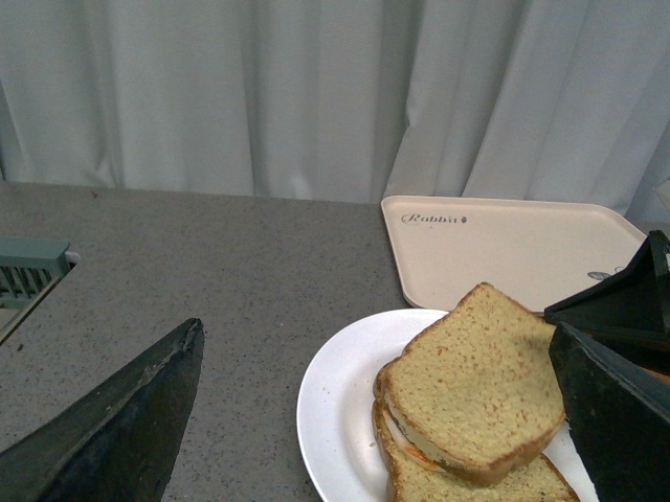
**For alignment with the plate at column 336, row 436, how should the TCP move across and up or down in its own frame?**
0.7 cm to the left, then 19.2 cm down

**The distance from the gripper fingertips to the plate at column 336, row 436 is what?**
approximately 22.5 cm

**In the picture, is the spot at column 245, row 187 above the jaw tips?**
yes

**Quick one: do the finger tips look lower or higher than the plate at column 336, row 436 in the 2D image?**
higher

